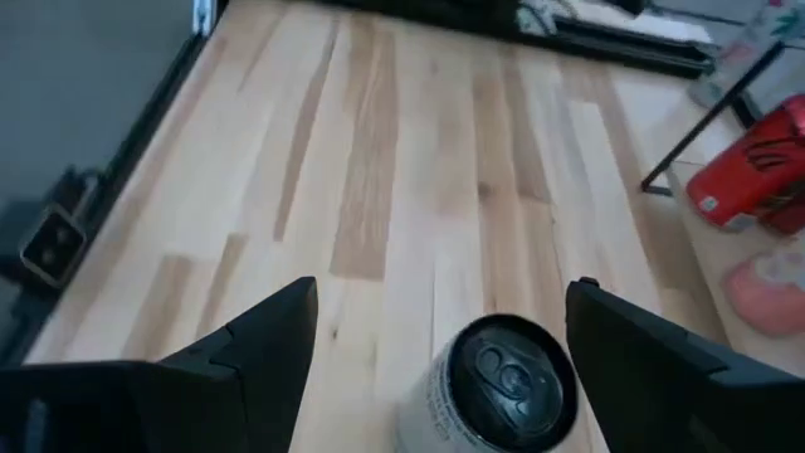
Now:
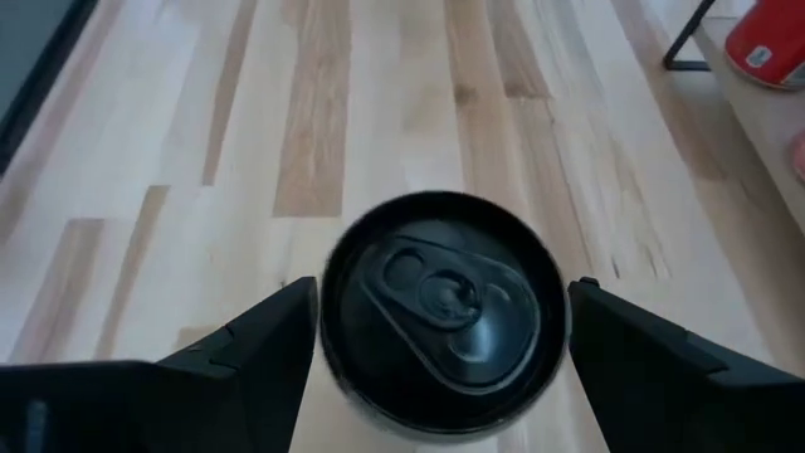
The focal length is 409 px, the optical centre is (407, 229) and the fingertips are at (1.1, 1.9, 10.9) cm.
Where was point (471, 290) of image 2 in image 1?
[527, 378]
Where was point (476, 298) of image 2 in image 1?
[530, 384]
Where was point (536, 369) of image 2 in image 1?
[553, 429]
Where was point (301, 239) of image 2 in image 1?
[351, 298]
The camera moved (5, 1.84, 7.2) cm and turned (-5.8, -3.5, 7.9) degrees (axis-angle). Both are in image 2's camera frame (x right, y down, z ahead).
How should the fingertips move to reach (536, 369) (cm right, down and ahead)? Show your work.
Match in image 1: (553, 429)
Lens distortion: small
Without the rotation = (553, 429) rotated by (5.8, 3.5, -7.9) degrees = (598, 361)
Shift in x = 598 - 536 = 62 px
Pixels from centre = 598 - 407 = 191 px
Depth = (focal length · move right - pixels from centre · move ahead) / shift = (409 · 5 - 191 · 7.2) / 62 = (2045 - 1375.2) / 62 = 669.8 / 62 = 10.8 cm
Right of the camera = (x - centre x) · depth / focal length = (536 - 407) · 10.8 / 409 = 3.4 cm
Down from the camera = (y - centre y) · depth / focal length = (369 - 229) · 10.8 / 409 = 3.7 cm
From the fingertips = (right, down, depth) - fingertips = (3.4, 3.7, 10.8) - (1.1, 1.9, 10.9) = (2.3, 1.8, -0.1) cm
Between the fingers? maybe
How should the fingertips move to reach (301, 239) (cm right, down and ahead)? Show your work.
Match in image 1: (351, 298)
Lens distortion: small
Without the rotation = (351, 298) rotated by (5.8, 3.5, -7.9) degrees = (384, 261)
Shift in x = 384 - 301 = 83 px
Pixels from centre = 384 - 407 = -23 px
Depth = (focal length · move right - pixels from centre · move ahead) / shift = (409 · 5 - (-23) · 7.2) / 83 = (2045 - (-165.6)) / 83 = 2210.6 / 83 = 26.6 cm
Right of the camera = (x - centre x) · depth / focal length = (301 - 407) · 26.6 / 409 = -6.9 cm
Down from the camera = (y - centre y) · depth / focal length = (239 - 229) · 26.6 / 409 = 0.7 cm
From the fingertips = (right, down, depth) - fingertips = (-6.9, 0.7, 26.6) - (1.1, 1.9, 10.9) = (-8.0, -1.2, 15.7) cm
Between the fingers? no
